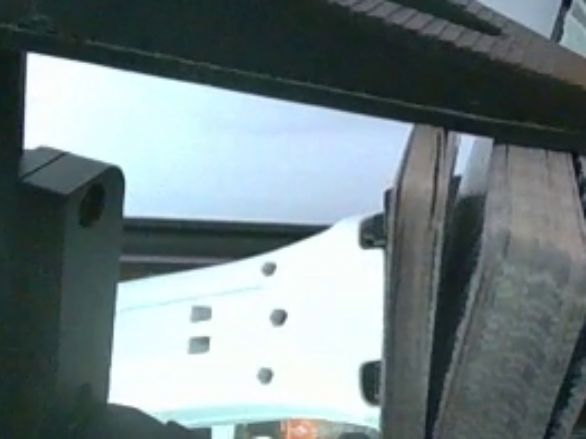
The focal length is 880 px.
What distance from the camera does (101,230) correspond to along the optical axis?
0.157m

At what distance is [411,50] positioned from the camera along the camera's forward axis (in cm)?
8.2

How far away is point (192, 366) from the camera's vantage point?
290 millimetres

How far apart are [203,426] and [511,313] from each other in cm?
24.1

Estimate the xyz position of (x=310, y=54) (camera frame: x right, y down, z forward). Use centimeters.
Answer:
(0.2, -1.5, 8.2)

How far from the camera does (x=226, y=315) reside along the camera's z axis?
0.952 ft

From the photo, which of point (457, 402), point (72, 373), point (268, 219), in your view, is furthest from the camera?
point (268, 219)

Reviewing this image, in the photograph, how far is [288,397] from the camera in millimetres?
269

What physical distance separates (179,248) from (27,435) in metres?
0.472

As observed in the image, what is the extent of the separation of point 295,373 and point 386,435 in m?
0.205

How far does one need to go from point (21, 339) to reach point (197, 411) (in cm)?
14.4

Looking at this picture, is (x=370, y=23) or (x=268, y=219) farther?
(x=268, y=219)

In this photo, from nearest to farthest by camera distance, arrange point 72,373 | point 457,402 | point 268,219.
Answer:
point 457,402
point 72,373
point 268,219

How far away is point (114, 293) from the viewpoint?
170 mm

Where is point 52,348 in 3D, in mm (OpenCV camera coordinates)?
(-39, 21, 154)

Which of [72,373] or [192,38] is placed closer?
[192,38]

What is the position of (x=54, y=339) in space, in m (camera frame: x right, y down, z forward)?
(-0.038, 0.020, 0.153)

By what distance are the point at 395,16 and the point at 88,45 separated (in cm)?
2.9

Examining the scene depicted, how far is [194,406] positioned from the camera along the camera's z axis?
0.286 metres

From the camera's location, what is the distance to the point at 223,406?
28.1 cm

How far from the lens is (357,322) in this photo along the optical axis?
0.265 m

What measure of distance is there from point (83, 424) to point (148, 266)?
0.445m
